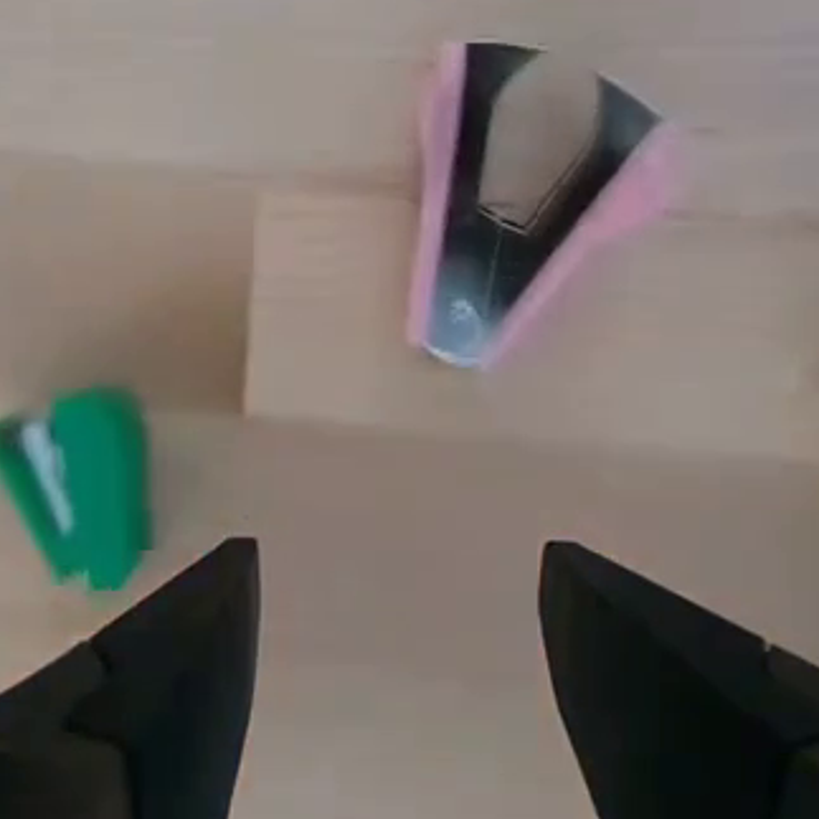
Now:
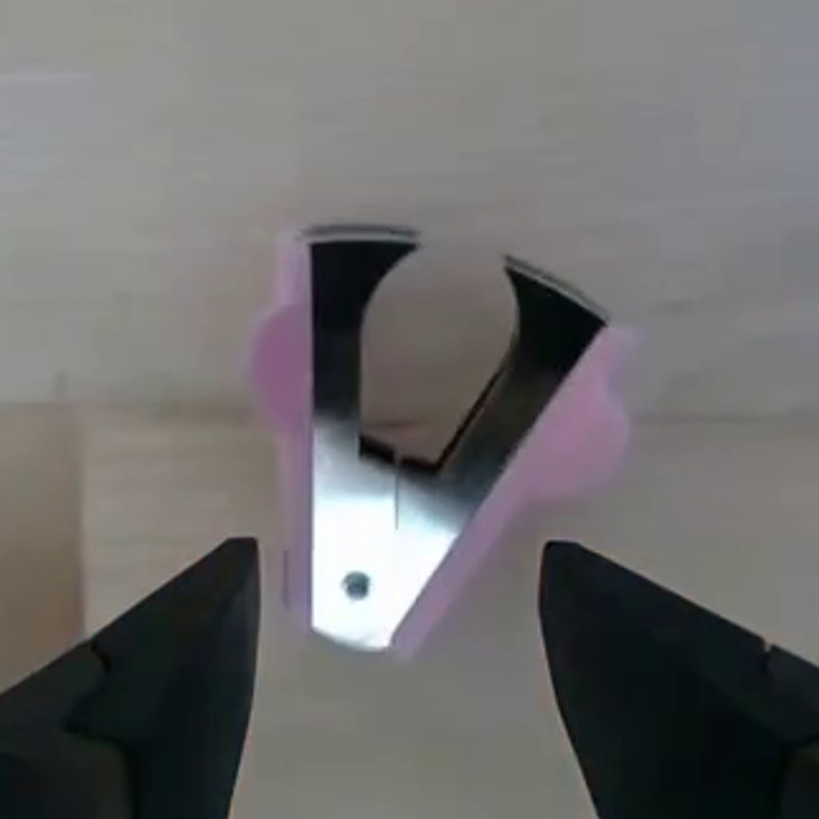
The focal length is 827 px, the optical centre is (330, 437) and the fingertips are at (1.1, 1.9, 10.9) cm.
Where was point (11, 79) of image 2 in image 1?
out of view
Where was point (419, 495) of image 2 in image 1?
[510, 250]
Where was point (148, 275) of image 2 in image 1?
[326, 77]
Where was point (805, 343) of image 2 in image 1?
[795, 164]
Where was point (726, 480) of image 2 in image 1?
[730, 264]
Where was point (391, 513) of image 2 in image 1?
[489, 263]
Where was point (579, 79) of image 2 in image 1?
out of view
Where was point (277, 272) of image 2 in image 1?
[440, 62]
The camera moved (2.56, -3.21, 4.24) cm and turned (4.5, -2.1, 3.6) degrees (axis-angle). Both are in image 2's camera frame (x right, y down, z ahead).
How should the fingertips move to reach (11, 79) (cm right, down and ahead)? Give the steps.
Match in image 1: out of view, so can't triangulate
Estimated depth ≈ 11.2 cm
Right of the camera = (x - centre x) × depth / focal length = (11 - 330) × 11.2 / 827 = -4.3 cm
Down from the camera = (y - centre y) × depth / focal length = (79 - 437) × 11.2 / 827 = -4.8 cm
Offset = (right, down, depth) - fingertips = (-4.3, -4.8, 11.2) - (1.1, 1.9, 10.9) = (-5.4, -6.7, 0.3) cm
Between the fingers? no
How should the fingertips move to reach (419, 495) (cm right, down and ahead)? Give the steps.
Match in image 1: (510, 250)
Lens distortion: small
Corrected for the turn = (510, 250) rotated by (-4.5, 2.1, -3.6) degrees = (529, 304)
Disparity in y = 304 - 495 = -191 px
Pixels from centre = 304 - 437 = -133 px
Depth = (focal length × move down - pixels from centre × move ahead) / disparity = (827 × (-3.21) - (-133) × 4.24) / (-191) = (-2654.67 - (-563.92)) / (-191) = -2090.75 / (-191) = 10.9 cm
Right of the camera = (x - centre x) × depth / focal length = (419 - 330) × 10.9 / 827 = 1.2 cm
Down from the camera = (y - centre y) × depth / focal length = (495 - 437) × 10.9 / 827 = 0.8 cm
Offset = (right, down, depth) - fingertips = (1.2, 0.8, 10.9) - (1.1, 1.9, 10.9) = (0.1, -1.1, 0.0) cm
Between the fingers? maybe
